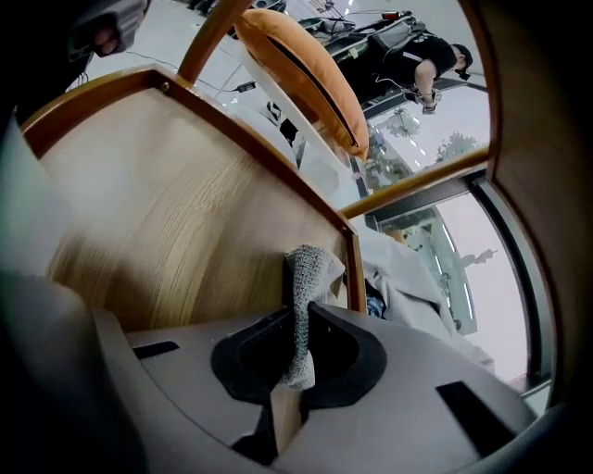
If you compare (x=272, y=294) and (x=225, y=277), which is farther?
(x=272, y=294)

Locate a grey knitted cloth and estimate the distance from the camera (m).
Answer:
[306, 279], 0.100 m

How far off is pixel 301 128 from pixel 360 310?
338mm

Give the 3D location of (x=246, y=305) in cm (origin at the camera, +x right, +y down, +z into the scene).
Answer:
(-3.4, 4.2, 7.7)

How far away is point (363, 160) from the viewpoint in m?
0.482

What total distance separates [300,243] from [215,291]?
0.257 feet

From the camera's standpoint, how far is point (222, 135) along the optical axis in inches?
3.44

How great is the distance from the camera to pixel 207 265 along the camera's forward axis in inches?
2.59

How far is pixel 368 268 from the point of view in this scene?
1.008ft

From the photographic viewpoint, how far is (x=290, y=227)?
12.1 centimetres

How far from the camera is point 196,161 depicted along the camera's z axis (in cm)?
7.0

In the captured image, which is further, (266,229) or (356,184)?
(356,184)

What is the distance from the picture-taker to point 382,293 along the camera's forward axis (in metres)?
0.278

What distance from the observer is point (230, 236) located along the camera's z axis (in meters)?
0.079

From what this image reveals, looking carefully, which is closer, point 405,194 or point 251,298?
point 251,298

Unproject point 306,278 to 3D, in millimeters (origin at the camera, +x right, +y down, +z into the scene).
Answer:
(3, 31, 100)

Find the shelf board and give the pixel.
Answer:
(168, 214)

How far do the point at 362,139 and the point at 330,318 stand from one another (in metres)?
0.512

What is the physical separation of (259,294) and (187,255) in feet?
0.161
